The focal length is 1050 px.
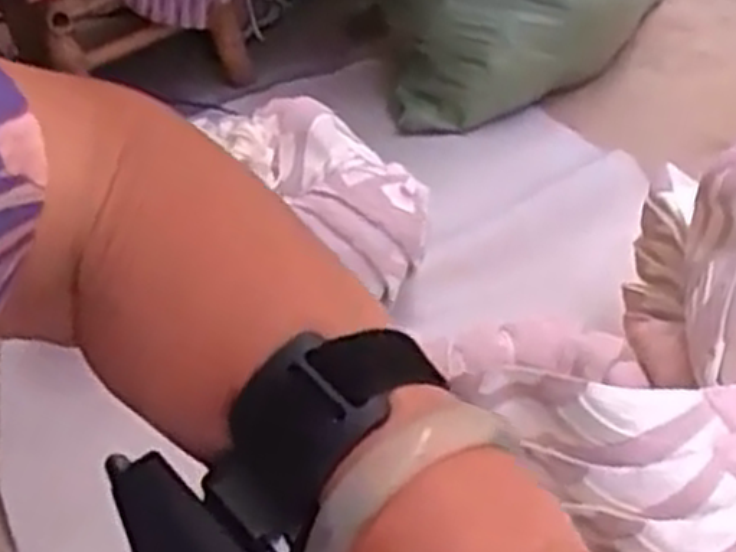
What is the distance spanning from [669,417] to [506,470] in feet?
1.44

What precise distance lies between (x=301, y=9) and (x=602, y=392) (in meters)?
1.35

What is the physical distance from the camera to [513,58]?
4.555ft

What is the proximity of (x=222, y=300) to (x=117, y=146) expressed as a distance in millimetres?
61

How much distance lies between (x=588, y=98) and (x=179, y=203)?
1.30 meters

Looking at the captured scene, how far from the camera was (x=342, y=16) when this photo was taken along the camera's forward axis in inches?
73.59

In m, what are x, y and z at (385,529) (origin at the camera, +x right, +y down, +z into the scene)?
(0.005, 0.061, 0.260)

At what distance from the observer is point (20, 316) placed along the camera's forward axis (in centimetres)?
33.6

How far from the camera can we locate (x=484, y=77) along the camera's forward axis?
1396mm

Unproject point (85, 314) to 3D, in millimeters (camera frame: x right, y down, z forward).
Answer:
(-85, 11, 331)

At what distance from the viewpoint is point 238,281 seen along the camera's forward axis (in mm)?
304

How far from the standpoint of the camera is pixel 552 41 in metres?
1.38

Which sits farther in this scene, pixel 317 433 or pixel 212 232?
pixel 212 232

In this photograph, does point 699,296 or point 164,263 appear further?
point 699,296

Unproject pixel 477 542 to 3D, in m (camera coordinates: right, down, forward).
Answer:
(0.027, 0.064, 0.259)

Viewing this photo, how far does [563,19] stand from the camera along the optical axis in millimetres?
1351

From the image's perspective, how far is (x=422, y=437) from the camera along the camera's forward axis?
273 mm

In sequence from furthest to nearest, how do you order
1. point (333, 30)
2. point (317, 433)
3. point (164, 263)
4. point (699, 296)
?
1. point (333, 30)
2. point (699, 296)
3. point (164, 263)
4. point (317, 433)

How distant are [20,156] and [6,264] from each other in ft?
0.10

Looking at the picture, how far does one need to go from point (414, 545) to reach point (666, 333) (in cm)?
66.8

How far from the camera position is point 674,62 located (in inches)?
59.97

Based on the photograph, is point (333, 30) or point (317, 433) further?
point (333, 30)

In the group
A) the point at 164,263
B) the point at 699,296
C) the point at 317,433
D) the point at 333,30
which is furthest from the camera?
the point at 333,30
